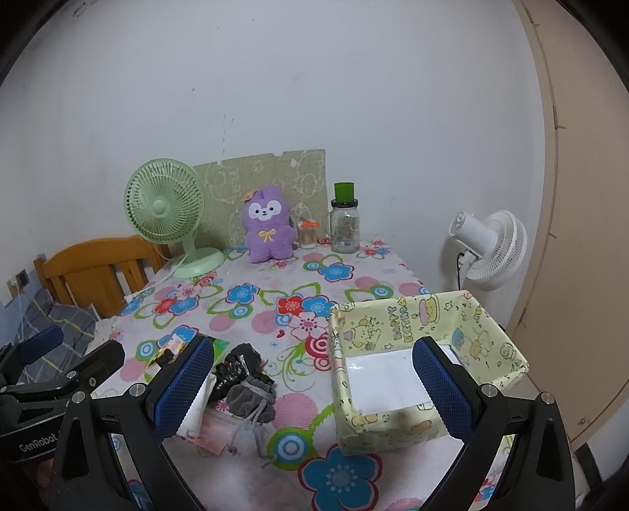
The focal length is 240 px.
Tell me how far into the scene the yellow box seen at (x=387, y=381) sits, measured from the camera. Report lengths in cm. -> 28.2
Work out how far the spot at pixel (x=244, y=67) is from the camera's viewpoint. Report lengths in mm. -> 520
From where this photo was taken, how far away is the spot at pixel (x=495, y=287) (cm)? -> 62.7
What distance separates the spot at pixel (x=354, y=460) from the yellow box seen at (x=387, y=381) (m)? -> 0.116
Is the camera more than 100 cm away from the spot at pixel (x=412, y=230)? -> No
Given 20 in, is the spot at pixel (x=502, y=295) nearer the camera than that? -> No
